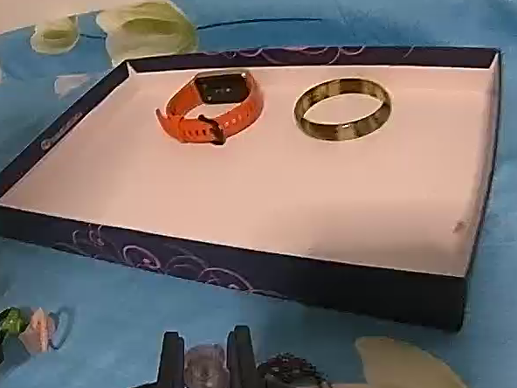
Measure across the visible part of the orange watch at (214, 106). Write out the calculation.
True span ≈ 7.0 cm
Edges: (170, 135), (255, 80)
Span in pixels = √((255 - 170)² + (135 - 80)²) = 101 px
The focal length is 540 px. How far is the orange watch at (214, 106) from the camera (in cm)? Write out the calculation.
Distance = focal length × true span / span in pixels = 540 × 7.0 / 101 = 37.4 cm
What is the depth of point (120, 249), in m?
0.272
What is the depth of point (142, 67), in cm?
43.3
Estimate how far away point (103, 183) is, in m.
0.353
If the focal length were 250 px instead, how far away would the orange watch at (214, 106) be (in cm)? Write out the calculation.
Distance = focal length × true span / span in pixels = 250 × 7.0 / 101 = 17.3 cm
